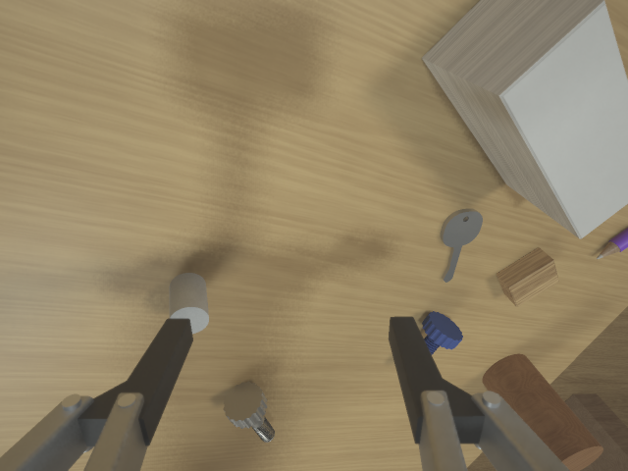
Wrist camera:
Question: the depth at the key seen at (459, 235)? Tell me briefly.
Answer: Close to 263 mm.

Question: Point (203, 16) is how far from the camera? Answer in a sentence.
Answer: The camera is 159 mm from point (203, 16).

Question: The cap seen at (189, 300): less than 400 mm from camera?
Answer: Yes

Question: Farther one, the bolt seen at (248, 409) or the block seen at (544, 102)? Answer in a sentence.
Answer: The bolt is deeper.

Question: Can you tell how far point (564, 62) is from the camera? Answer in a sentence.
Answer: Its depth is about 144 mm.

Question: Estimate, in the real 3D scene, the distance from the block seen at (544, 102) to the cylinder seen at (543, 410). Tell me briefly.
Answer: Roughly 287 mm.

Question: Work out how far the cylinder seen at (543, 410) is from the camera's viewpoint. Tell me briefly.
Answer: About 337 mm.

